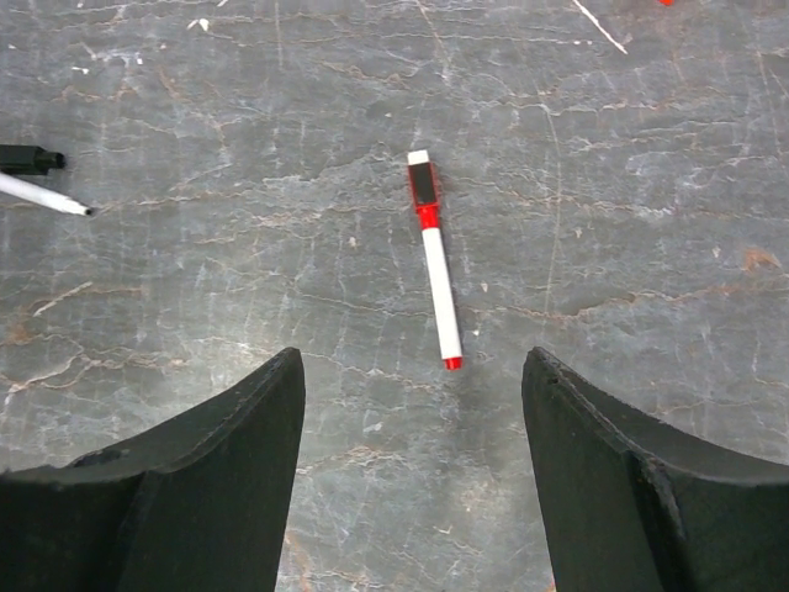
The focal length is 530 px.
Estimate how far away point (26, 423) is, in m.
0.27
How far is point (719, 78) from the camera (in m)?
0.29
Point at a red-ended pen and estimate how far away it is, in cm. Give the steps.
Pixel: (424, 184)
Edges: (419, 150), (455, 369)
Size in pixels = √((455 - 419)² + (369 - 150)²) = 222 px
Physical size ≈ 11.3 cm
Depth = focal length · physical size / size in pixels = 530 · 11.3 / 222 = 27.0 cm
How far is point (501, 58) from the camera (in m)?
0.30
